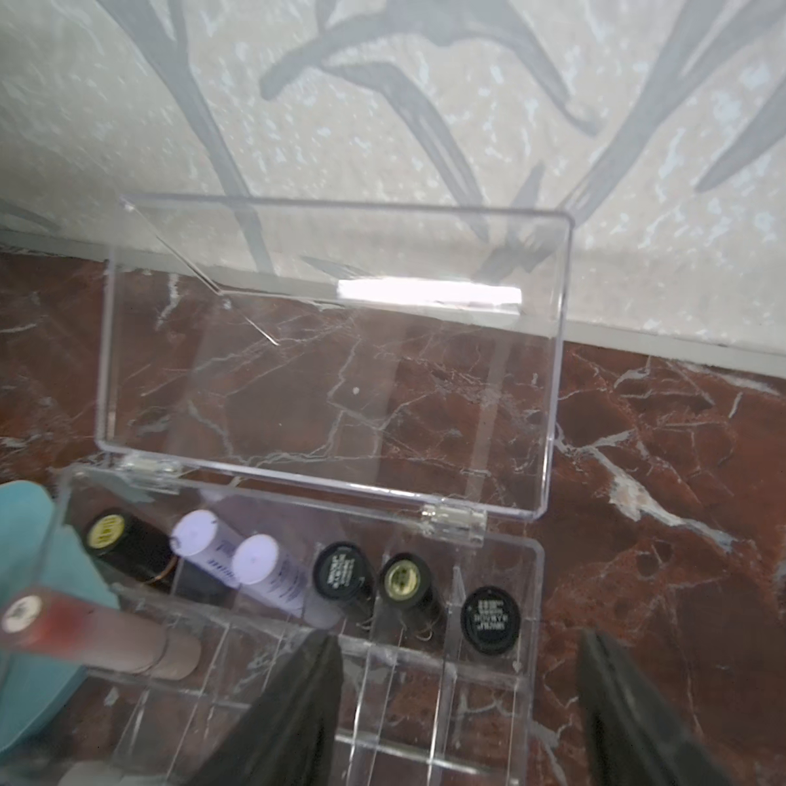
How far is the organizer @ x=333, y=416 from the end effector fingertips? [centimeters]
21.8 centimeters

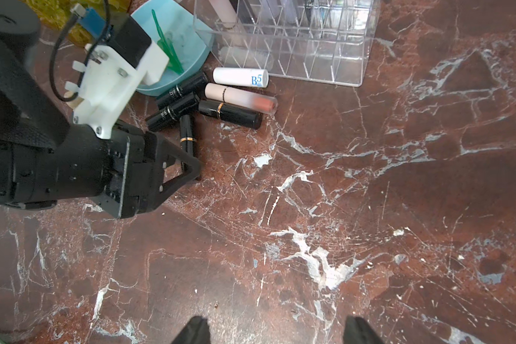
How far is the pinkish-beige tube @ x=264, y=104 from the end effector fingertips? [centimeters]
23.8 centimeters

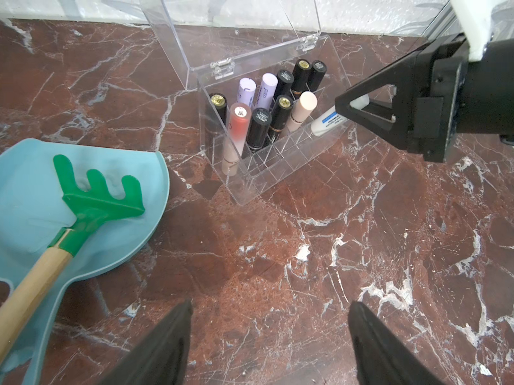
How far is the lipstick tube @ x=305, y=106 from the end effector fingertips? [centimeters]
18.7 centimeters

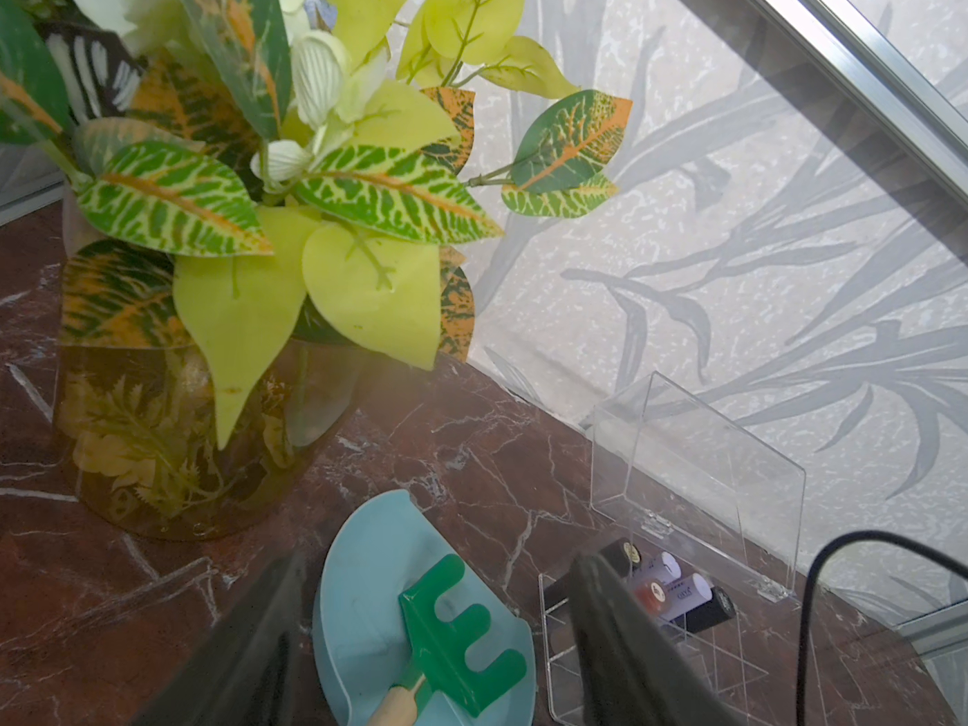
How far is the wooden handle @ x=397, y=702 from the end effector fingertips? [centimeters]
17.2 centimeters

